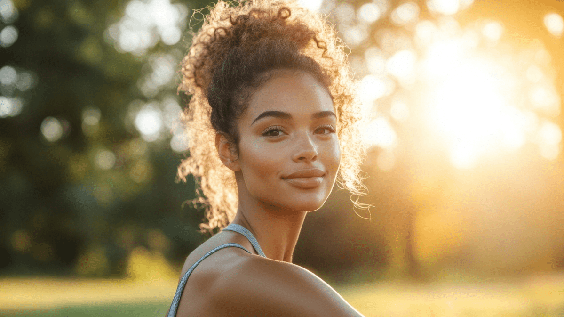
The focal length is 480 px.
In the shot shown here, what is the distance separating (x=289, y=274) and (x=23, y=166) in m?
18.6

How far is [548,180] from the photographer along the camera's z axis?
18.9m

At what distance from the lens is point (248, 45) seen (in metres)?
2.41

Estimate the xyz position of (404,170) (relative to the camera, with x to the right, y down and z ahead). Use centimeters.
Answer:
(453, 45, 1781)

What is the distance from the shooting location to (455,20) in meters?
11.2

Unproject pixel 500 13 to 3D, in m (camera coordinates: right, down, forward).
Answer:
(4.00, -2.65, 8.81)

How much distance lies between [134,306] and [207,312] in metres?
10.2

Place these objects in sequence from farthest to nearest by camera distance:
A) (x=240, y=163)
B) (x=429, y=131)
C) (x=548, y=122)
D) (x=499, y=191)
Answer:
(x=499, y=191)
(x=429, y=131)
(x=548, y=122)
(x=240, y=163)

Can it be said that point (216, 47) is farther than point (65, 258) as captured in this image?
No

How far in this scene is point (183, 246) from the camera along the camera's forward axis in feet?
63.8

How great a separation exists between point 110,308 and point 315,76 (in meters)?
10.1

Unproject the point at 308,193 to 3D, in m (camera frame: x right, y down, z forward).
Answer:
(0.11, 0.15, 2.10)

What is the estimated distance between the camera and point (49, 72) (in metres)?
16.6

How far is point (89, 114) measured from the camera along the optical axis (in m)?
18.3

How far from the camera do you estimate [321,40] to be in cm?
265

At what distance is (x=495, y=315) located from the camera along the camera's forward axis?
9.32 m

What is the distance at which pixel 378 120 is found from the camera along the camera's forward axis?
590 inches

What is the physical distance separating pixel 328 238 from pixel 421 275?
4.16 metres

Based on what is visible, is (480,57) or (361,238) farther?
(361,238)

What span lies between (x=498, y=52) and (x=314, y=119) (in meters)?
9.15

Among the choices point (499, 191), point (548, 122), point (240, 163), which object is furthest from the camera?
point (499, 191)

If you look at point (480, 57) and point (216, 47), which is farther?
point (480, 57)

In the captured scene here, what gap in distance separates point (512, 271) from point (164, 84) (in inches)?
634
